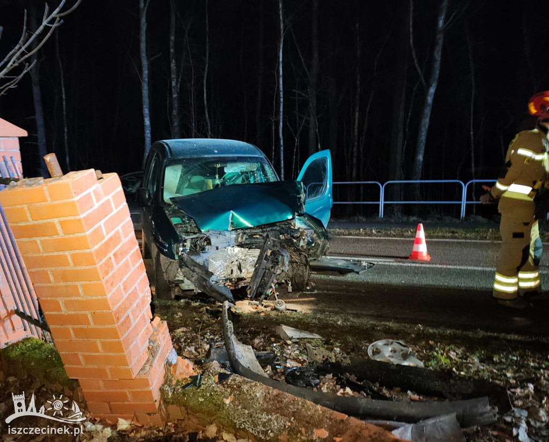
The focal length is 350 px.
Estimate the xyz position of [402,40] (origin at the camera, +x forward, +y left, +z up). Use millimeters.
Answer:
(14203, -5165, 7276)

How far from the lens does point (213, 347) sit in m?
3.11

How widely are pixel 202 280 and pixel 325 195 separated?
2.55m

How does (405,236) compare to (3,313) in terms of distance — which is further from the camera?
(405,236)

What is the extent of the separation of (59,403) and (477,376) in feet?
9.62

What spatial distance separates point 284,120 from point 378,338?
82.3 ft

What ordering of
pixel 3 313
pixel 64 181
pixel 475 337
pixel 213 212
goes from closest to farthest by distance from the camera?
pixel 64 181 < pixel 3 313 < pixel 475 337 < pixel 213 212

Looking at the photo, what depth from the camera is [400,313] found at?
3.94 meters

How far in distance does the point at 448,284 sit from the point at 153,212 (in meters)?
4.14

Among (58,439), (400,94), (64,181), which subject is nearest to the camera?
(64,181)

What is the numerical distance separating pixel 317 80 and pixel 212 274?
18525 millimetres

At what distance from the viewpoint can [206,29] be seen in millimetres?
20562

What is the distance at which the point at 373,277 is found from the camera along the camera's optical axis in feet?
17.4

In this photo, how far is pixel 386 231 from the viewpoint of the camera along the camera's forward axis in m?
8.71

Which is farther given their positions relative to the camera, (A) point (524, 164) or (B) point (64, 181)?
(A) point (524, 164)

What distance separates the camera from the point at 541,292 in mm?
4156

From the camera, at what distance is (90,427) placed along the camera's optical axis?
206 centimetres

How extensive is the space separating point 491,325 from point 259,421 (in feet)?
9.36

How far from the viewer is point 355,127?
23438 mm

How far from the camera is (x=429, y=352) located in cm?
304

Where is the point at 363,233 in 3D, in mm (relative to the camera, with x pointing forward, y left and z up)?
(8805, -2235, -309)

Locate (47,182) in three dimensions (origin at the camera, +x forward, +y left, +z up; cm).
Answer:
(169, 109, 19)

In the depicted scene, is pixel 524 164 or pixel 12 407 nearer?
pixel 12 407
